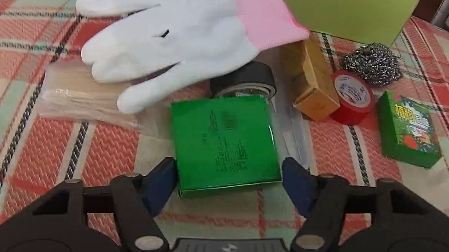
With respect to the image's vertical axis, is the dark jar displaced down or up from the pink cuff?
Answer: Down
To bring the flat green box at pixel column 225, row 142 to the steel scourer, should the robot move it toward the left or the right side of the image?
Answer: Right
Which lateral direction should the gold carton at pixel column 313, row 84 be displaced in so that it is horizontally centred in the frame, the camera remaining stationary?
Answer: Left
